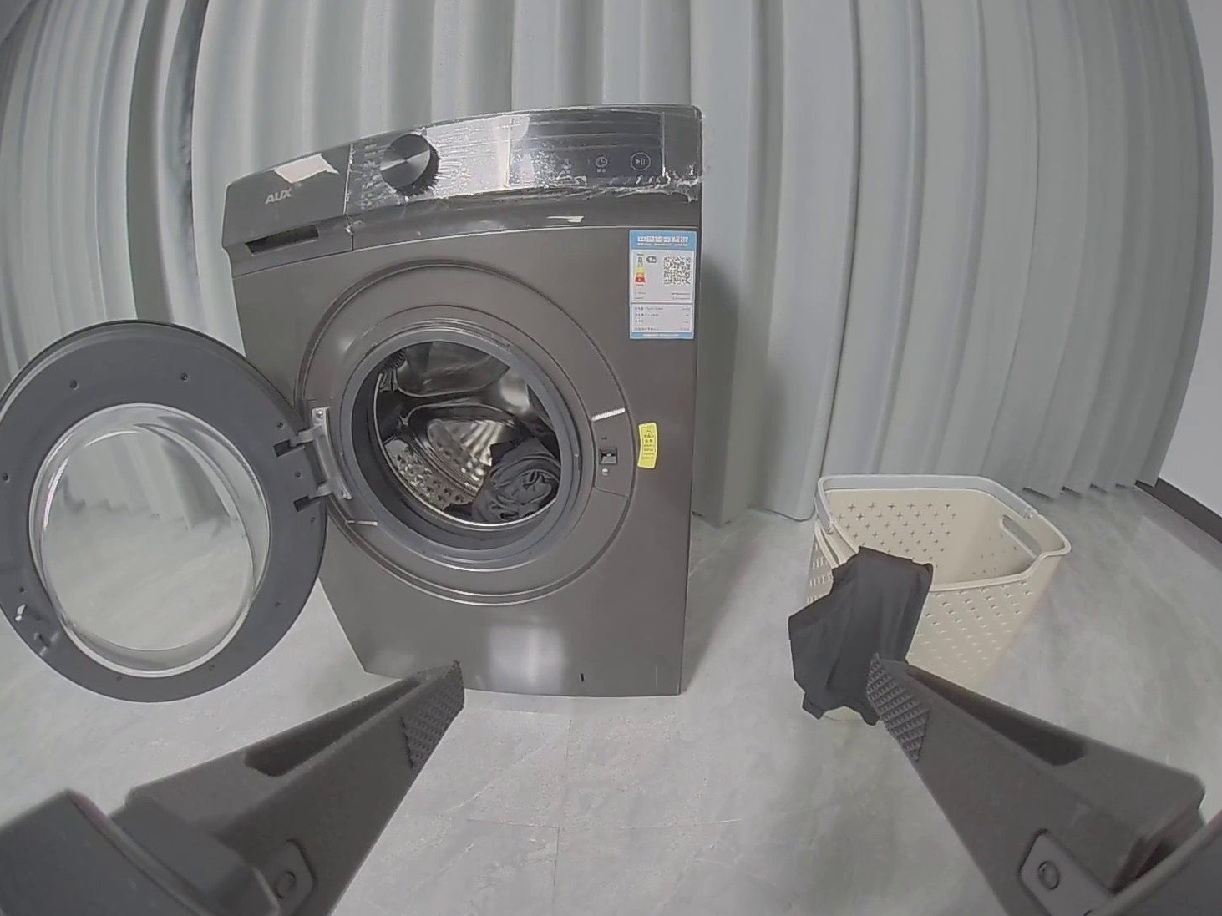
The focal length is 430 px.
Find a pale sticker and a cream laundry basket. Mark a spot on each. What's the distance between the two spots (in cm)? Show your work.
Pale sticker: pixel (660, 254), depth: about 41.2 cm
Cream laundry basket: pixel (994, 553), depth: about 66.2 cm
Gap in the image plane: about 73.1 cm
Depth gap = 66.2 - 41.2 = 25.0 cm
Straight-line distance = sqrt(gap in the image plane^2 + depth gap^2) = sqrt(73.1^2 + 25.0^2) = 77.3 cm
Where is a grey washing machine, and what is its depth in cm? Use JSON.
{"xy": [459, 401], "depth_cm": 78.5}
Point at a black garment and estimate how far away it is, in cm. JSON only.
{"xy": [871, 610], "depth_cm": 47.2}
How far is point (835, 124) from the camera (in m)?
0.799
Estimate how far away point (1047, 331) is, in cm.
101.9
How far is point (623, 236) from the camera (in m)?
0.404
